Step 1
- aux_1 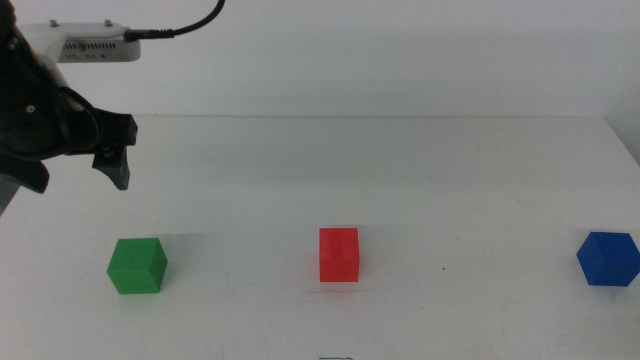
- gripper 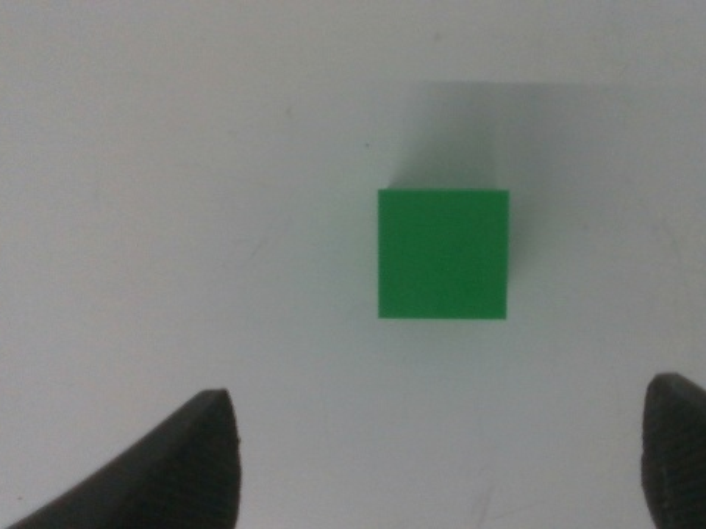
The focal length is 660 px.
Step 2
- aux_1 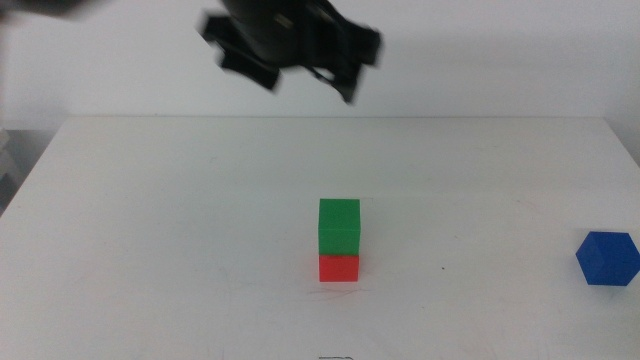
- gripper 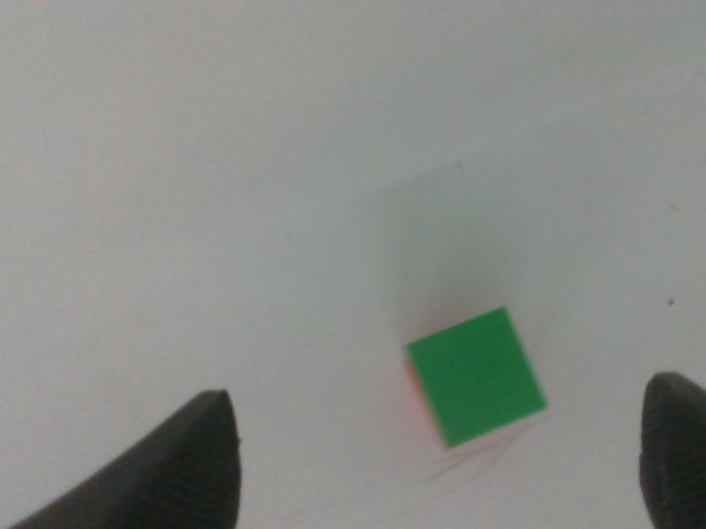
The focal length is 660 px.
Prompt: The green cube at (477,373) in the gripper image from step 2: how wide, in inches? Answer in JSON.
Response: {"value_in": 1.8}

